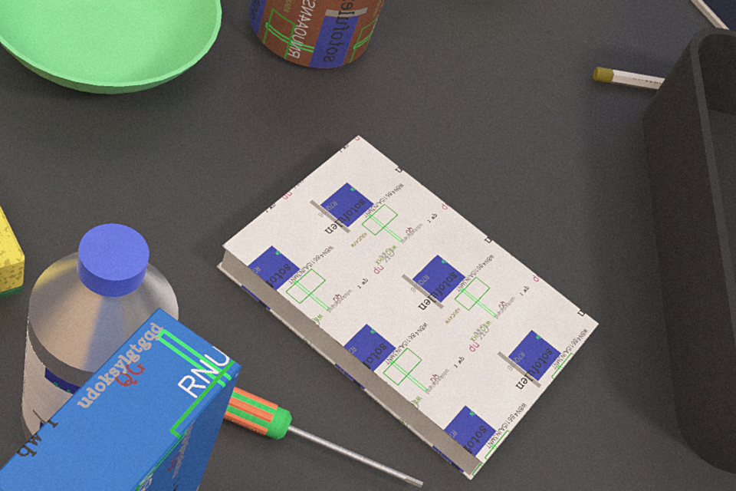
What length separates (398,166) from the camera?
767 mm

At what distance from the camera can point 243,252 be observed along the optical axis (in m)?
0.696

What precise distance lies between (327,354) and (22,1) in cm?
31.4

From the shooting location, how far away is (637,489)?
0.699 metres

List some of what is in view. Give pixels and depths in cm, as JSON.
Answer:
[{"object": "book", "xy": [409, 301], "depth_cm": 70.6}]

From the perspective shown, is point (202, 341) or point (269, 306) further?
point (269, 306)

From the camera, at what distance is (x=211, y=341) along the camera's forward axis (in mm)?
681

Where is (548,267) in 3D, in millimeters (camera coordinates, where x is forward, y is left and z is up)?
(781, -119, -14)

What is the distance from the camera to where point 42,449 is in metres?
0.415

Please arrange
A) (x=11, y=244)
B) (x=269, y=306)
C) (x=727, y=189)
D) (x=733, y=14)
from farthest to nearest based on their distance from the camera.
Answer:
(x=733, y=14) → (x=727, y=189) → (x=269, y=306) → (x=11, y=244)

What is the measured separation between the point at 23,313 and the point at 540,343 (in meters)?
0.300

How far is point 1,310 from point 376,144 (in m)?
0.275

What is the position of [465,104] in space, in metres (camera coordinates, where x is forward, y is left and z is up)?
(0.849, -0.070, 0.101)

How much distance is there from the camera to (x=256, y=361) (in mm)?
681

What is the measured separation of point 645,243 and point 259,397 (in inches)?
12.29

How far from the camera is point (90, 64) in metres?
0.773

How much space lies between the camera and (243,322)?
69.4cm

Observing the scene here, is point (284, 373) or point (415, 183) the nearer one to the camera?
point (284, 373)
